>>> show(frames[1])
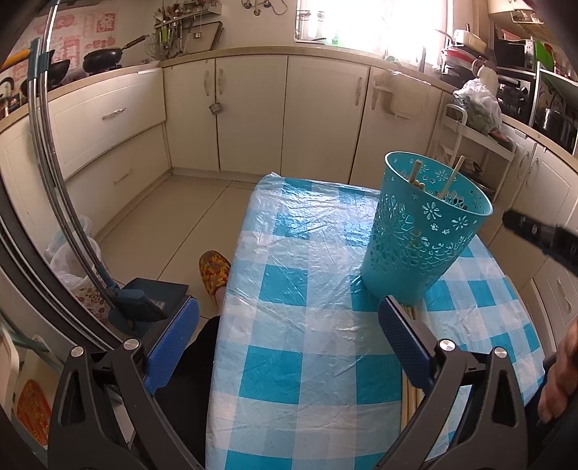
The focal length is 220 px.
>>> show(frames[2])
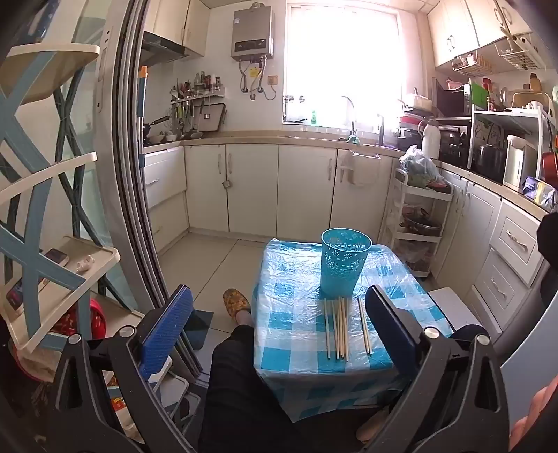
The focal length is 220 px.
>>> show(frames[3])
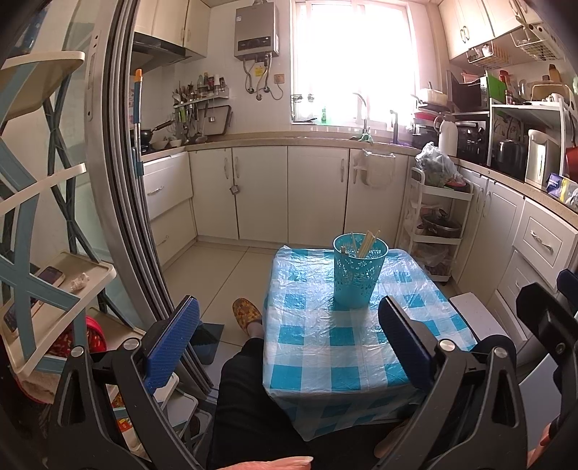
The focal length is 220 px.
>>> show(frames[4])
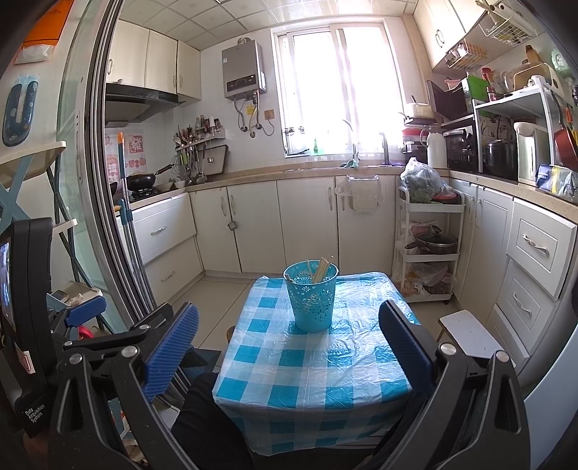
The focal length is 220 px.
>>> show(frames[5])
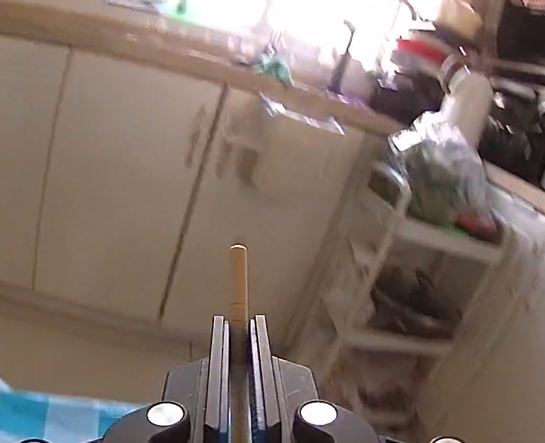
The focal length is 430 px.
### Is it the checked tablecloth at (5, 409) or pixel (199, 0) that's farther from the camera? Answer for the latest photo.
pixel (199, 0)

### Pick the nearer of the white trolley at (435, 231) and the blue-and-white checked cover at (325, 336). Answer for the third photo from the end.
blue-and-white checked cover

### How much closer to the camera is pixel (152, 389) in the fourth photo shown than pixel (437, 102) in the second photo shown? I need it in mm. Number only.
962

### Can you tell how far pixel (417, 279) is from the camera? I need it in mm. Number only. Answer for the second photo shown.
1180

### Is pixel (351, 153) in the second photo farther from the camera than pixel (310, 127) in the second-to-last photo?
no

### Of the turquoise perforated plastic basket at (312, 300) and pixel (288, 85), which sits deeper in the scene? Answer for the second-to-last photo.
pixel (288, 85)

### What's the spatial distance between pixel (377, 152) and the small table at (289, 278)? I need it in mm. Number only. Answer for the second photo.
1014

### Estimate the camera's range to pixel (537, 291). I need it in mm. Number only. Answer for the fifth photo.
839

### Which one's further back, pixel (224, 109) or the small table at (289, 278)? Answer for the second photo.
pixel (224, 109)

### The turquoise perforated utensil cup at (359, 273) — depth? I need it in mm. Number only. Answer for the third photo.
472

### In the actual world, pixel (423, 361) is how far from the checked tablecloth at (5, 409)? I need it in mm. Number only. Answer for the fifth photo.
1065

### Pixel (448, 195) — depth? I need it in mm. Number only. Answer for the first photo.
230

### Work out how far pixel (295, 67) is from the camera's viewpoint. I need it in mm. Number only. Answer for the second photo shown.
1517

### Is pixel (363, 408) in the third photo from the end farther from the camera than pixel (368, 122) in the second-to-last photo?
no

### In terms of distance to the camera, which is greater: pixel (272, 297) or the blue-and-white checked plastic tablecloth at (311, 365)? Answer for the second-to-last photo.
pixel (272, 297)

